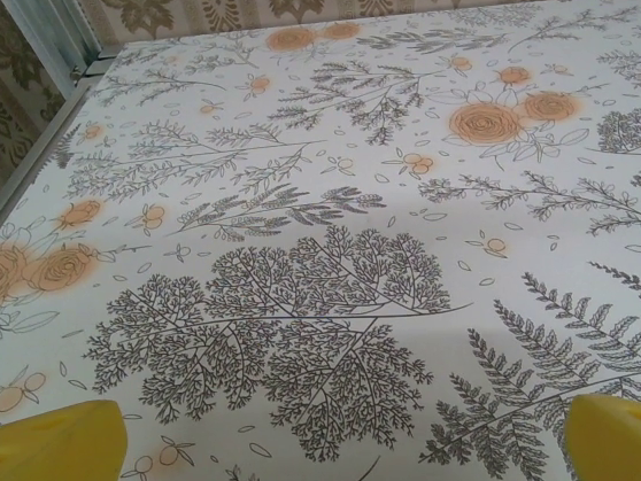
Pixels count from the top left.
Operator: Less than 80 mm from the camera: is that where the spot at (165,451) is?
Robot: No.
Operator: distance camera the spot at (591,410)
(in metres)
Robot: ~0.082 m.
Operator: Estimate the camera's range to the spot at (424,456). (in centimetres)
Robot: ~14.7 cm.
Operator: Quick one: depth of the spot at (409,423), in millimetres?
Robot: ~155 mm.
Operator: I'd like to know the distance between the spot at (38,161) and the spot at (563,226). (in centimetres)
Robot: ~32.8 cm.
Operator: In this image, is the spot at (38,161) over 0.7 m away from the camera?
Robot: No.
